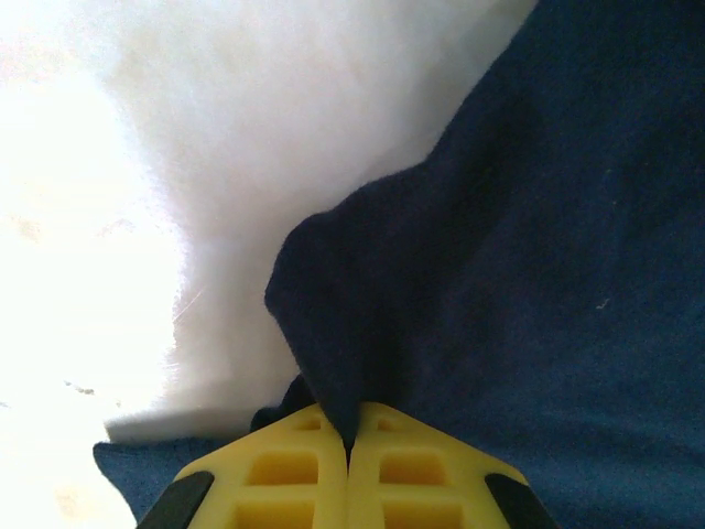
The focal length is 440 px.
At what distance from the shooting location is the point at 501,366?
97 millimetres

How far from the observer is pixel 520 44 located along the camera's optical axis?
3.02 inches

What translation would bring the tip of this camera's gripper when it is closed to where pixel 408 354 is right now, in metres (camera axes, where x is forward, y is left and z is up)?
(0.002, -0.013, 0.015)

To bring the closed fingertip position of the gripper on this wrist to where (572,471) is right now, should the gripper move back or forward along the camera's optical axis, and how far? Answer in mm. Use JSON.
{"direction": "forward", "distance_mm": 19}

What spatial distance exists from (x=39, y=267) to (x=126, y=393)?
1.21 inches

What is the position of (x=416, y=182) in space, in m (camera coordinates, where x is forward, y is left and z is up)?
(0.083, -0.014, 0.016)

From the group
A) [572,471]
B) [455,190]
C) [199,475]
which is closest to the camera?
[199,475]

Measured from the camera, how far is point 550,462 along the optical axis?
11.2cm

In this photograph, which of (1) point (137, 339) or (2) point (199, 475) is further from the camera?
(1) point (137, 339)

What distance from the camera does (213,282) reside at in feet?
0.278

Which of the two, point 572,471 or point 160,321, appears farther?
point 572,471

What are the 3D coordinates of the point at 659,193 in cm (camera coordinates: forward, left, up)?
(8.8, -6.5, 1.5)

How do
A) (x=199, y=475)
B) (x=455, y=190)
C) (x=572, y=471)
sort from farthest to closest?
(x=572, y=471)
(x=455, y=190)
(x=199, y=475)

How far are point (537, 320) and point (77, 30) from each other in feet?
0.334

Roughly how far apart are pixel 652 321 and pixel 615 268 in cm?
1.7

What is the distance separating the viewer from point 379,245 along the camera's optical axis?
0.289 ft

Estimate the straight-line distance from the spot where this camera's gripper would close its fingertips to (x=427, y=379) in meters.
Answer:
0.020

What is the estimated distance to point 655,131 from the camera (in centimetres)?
8.4

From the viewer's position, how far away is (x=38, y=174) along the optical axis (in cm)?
7.5

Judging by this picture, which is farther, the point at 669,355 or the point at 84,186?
the point at 669,355

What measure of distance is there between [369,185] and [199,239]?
0.034 m

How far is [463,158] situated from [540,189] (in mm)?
17

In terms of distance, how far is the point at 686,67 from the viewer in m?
0.079

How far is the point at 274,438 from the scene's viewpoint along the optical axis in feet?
0.244

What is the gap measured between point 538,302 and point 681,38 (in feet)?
0.181

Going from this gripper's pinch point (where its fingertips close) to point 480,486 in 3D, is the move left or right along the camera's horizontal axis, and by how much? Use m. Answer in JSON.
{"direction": "right", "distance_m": 0.018}

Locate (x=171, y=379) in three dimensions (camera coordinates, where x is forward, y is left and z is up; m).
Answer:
(0.091, 0.037, -0.023)
